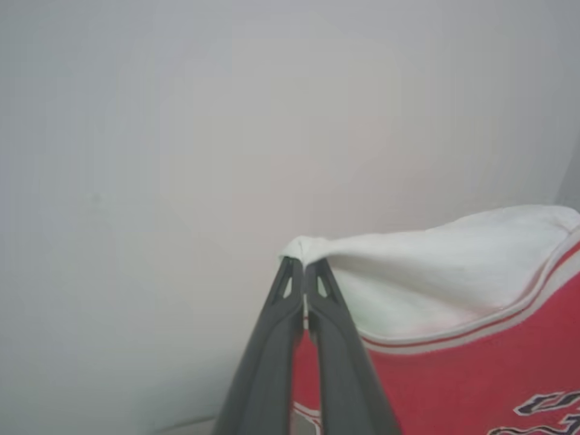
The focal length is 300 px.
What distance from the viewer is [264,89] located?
1.152 ft

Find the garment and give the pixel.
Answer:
[527, 368]

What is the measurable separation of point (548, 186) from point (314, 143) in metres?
0.387

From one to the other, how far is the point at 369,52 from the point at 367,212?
8.48 inches

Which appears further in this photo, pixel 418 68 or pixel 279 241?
pixel 279 241

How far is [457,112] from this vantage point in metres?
0.374

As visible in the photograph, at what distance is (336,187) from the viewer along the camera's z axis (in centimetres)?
41.6

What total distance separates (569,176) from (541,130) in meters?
0.110

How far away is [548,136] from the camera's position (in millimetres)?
395

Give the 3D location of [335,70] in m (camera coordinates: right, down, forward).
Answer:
(0.054, -0.178, 0.348)

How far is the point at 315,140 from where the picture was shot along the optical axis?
15.17 inches

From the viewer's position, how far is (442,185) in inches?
16.70

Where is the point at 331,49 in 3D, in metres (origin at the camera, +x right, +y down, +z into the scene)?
(0.049, -0.198, 0.338)

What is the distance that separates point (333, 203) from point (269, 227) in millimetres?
99

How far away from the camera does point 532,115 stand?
38.0cm

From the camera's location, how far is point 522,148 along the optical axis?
403 millimetres
